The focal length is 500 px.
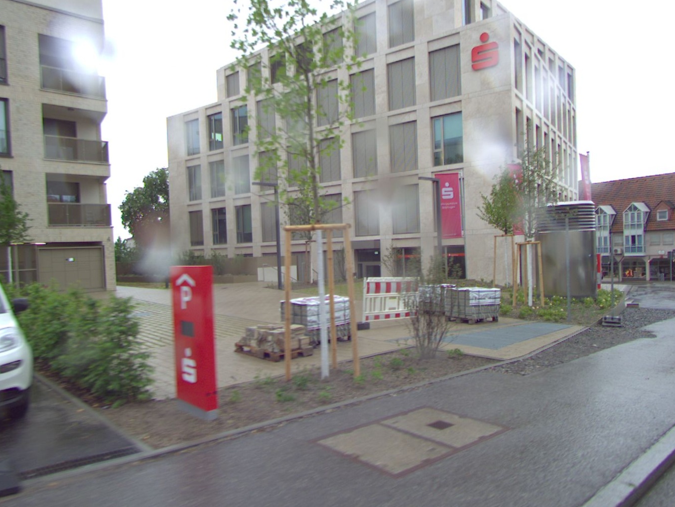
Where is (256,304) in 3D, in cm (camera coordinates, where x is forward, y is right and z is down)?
(1614, -270, 161)

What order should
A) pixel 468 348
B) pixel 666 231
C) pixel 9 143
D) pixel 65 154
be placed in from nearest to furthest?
pixel 468 348 → pixel 9 143 → pixel 65 154 → pixel 666 231

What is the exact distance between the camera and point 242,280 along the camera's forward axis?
25955 millimetres

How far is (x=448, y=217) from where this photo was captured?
79.0 feet

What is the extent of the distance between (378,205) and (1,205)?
2180 centimetres

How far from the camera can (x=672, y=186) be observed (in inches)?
2678

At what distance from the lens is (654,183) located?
70.0m

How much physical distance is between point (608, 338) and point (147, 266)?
2766 cm

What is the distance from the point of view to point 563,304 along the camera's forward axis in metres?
15.2

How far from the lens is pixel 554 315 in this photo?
1343cm

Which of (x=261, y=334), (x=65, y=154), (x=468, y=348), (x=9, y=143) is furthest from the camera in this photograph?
(x=65, y=154)

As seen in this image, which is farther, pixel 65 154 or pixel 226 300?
pixel 65 154

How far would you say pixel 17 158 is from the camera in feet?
64.5

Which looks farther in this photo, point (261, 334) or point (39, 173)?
point (39, 173)

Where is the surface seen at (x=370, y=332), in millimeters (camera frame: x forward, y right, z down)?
(10401, 656, 1584)

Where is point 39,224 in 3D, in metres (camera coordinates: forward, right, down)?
(20.17, -12.72, -1.20)

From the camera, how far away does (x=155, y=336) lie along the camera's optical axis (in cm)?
1014

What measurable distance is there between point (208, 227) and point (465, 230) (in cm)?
2131

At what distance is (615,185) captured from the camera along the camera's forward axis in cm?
7409

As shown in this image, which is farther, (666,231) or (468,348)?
(666,231)

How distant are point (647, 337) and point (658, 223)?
65.4 meters

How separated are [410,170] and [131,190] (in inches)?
2305

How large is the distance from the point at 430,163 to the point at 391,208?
11.7 ft
